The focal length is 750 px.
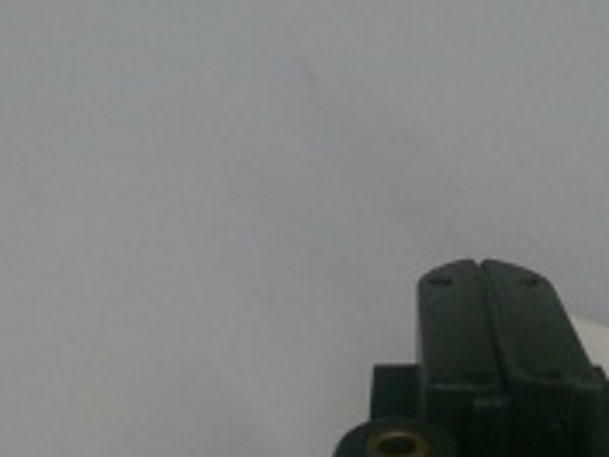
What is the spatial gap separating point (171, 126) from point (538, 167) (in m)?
0.098

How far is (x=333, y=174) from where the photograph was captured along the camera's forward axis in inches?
7.76

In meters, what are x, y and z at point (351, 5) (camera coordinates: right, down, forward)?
(0.015, -0.066, 0.227)

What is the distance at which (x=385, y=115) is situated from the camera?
0.207 m

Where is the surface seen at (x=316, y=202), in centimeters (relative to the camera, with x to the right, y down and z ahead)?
(0.4, -0.6, 19.3)

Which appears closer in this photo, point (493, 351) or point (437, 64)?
point (493, 351)

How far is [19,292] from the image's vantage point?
7.15 inches

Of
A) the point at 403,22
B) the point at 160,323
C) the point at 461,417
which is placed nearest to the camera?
the point at 461,417

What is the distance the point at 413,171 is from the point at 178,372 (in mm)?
78

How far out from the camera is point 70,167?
19.9 centimetres

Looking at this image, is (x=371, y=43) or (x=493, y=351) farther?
(x=371, y=43)

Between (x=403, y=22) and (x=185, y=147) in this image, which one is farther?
(x=403, y=22)

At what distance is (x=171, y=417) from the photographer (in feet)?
0.544

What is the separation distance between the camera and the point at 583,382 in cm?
6.6

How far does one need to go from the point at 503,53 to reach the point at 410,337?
0.311ft

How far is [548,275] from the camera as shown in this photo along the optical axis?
18.1 centimetres

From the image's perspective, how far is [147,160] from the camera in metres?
0.200

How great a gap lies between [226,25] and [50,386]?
11.2 cm

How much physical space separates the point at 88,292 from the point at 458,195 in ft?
0.308

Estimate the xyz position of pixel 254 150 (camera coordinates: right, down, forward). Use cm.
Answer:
(-1.2, -2.0, 20.1)

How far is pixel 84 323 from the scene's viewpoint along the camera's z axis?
0.583 ft

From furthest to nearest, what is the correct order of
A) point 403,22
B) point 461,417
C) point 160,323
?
point 403,22 → point 160,323 → point 461,417

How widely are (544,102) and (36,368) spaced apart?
5.83 inches
